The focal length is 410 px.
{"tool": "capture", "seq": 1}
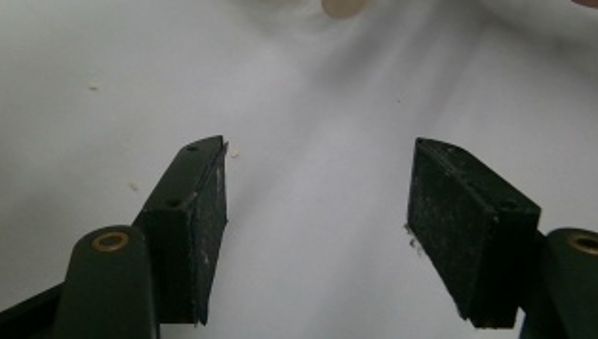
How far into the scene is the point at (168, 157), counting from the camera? 14.8 cm
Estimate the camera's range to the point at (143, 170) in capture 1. 14.2 cm
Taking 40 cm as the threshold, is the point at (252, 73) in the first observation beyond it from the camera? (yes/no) No
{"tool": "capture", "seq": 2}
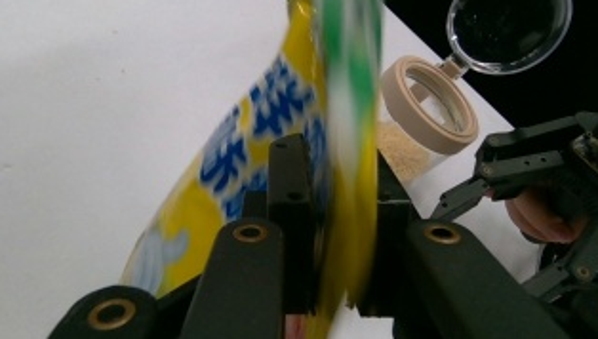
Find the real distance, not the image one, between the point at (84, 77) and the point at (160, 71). 5.5 cm
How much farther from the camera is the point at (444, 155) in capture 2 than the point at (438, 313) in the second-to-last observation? 12.8 cm
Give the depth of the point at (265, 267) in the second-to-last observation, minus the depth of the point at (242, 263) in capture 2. 7.9 cm
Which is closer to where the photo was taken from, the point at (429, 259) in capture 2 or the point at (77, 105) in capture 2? The point at (429, 259) in capture 2
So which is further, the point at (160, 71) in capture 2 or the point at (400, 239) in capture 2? The point at (160, 71) in capture 2
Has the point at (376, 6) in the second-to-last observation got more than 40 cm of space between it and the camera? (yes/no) No
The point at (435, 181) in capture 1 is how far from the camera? 9.2 cm
